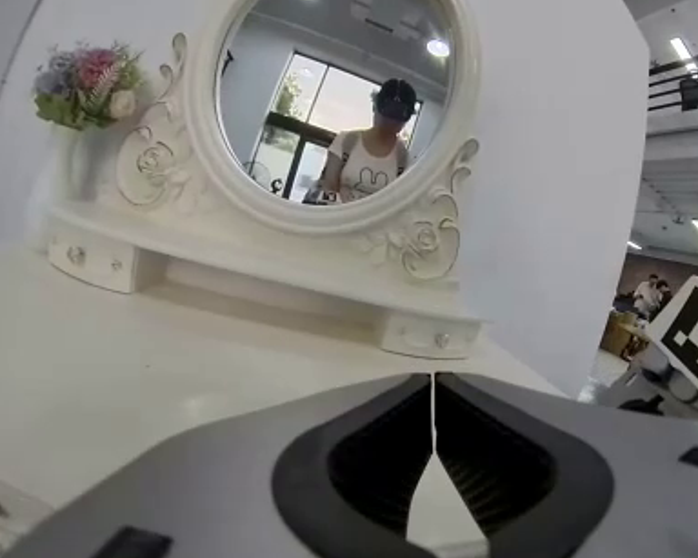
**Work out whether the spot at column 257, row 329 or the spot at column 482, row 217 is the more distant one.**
the spot at column 482, row 217

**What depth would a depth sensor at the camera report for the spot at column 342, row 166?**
19.9 inches

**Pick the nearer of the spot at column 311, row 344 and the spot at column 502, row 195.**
the spot at column 311, row 344

